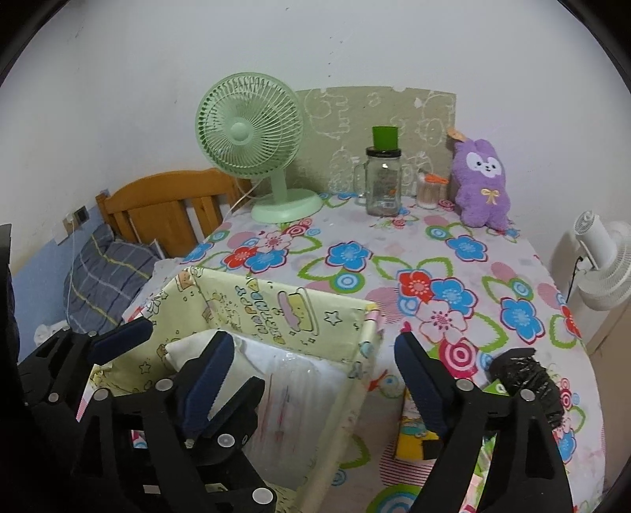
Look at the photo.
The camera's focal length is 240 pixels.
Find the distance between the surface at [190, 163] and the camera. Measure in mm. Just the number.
668
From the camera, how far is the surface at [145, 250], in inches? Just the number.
32.3
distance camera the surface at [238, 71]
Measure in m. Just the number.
0.460
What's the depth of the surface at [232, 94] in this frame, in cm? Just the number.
31.9
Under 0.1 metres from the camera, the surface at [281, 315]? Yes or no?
no
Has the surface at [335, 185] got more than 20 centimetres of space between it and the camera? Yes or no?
yes
